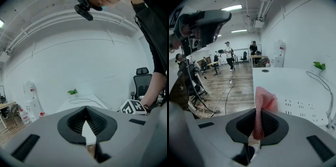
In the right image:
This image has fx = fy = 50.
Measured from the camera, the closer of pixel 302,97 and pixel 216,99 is pixel 302,97.
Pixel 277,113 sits 0.07 meters from the camera.
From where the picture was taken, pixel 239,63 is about 4.90 meters away.
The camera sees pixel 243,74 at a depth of 2.52 meters.
